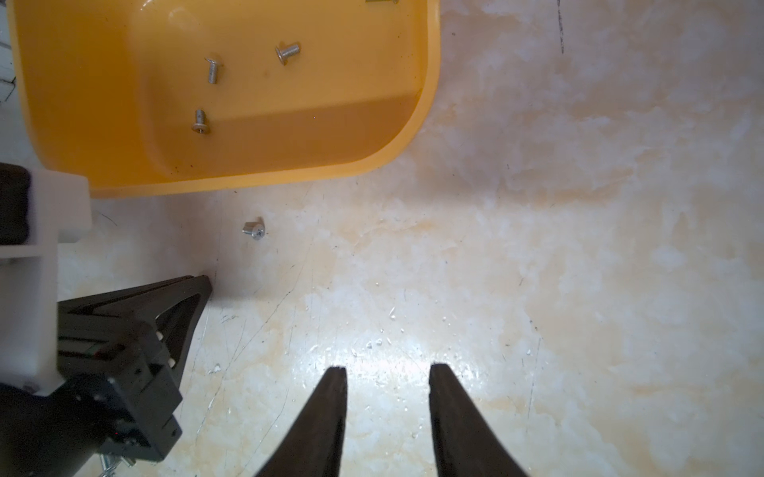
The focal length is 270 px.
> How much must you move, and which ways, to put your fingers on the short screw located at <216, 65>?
12.8 centimeters left / 10.5 centimeters up / 17.0 centimeters forward
